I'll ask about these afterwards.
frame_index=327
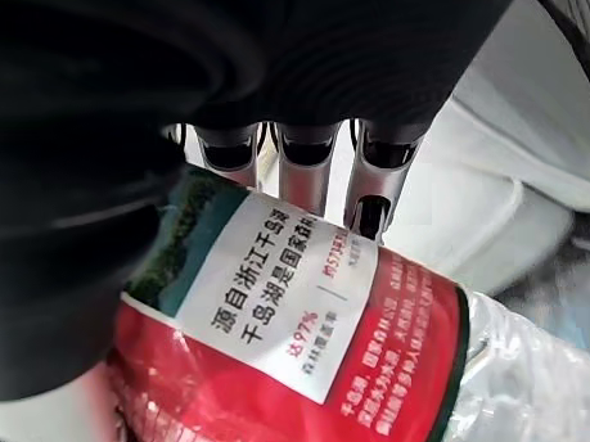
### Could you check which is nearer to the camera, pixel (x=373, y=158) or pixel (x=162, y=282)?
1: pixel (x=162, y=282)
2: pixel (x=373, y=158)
1

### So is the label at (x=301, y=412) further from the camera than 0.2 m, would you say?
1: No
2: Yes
1

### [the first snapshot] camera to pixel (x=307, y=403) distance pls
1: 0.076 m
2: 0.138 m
1

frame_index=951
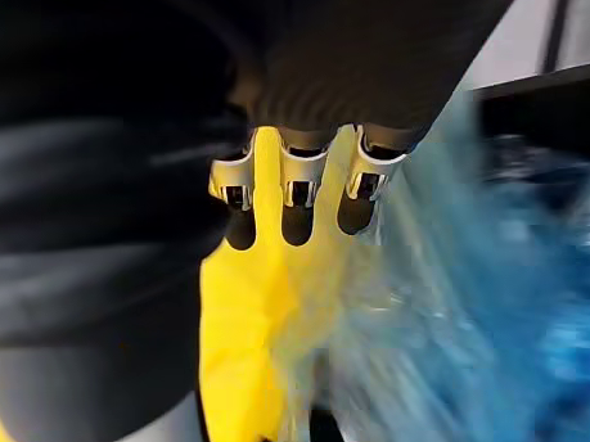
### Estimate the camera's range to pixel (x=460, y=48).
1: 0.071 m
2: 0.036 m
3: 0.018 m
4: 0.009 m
1

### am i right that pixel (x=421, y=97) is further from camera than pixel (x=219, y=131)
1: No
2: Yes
2

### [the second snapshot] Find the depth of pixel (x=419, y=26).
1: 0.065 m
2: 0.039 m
1

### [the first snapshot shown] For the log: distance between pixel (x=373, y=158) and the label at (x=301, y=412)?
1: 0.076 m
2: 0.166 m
1

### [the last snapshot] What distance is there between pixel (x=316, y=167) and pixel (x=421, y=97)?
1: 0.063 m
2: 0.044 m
1

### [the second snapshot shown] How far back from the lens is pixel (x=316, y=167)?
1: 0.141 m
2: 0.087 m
1

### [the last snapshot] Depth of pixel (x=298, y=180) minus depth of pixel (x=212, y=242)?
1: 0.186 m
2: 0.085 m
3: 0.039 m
2

